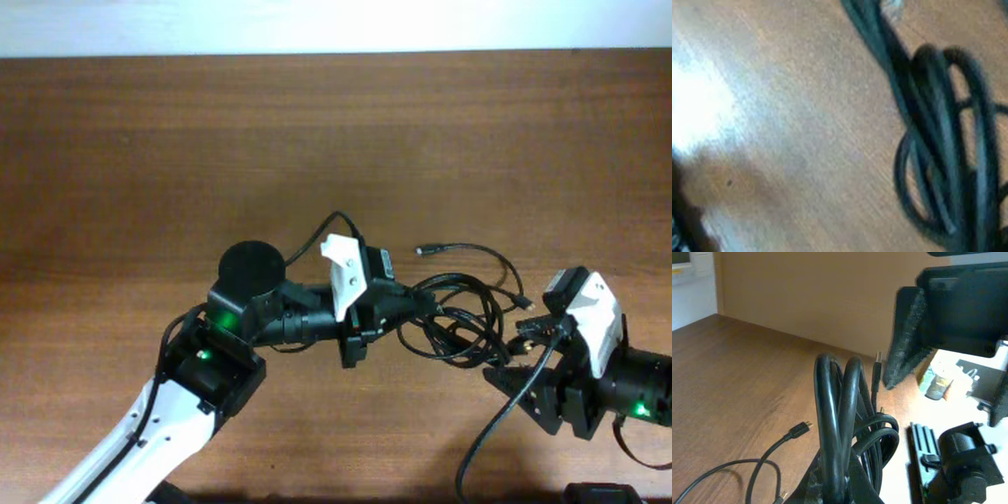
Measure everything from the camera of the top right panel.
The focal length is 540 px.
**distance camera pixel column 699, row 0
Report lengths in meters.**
Pixel column 699, row 0 sits about 0.601 meters away.

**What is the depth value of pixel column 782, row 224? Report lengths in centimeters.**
44.4 centimeters.

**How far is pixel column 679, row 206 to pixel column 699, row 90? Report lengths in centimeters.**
Roughly 11.7 centimeters in a straight line.

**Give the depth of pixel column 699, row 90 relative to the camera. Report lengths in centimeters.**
Looks like 54.2 centimeters.

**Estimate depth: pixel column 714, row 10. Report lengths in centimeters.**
Approximately 58.5 centimeters.

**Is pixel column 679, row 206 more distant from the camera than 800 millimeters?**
No.

